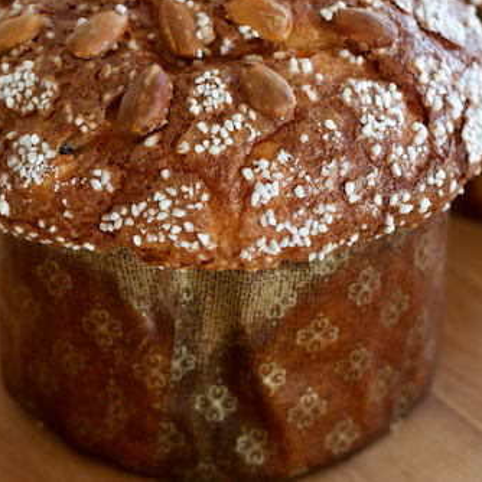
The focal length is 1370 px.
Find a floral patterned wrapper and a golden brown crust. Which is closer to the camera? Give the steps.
Floral patterned wrapper: at (222, 354), depth ≈ 43.3 cm
Golden brown crust: at (202, 110), depth ≈ 39.3 cm
Comparison: 39.3 < 43.3
Closer to the camera: golden brown crust
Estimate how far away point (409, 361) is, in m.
0.471
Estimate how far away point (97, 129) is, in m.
0.396
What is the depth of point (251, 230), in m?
0.390
